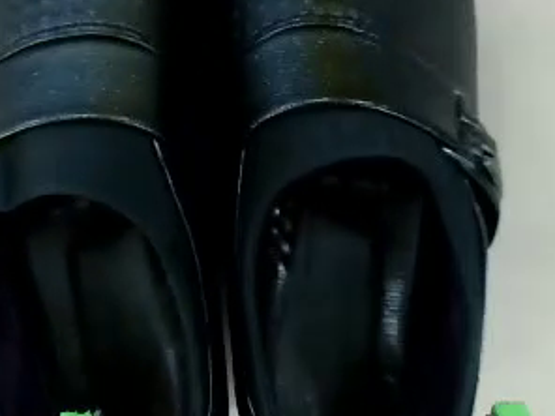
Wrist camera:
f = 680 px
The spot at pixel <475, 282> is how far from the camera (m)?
0.165m
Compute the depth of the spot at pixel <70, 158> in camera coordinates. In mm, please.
137mm
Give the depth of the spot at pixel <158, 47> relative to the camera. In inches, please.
6.2in
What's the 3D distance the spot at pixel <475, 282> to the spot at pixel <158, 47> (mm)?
97mm
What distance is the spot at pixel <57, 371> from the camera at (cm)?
16.9cm
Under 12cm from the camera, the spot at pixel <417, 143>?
no
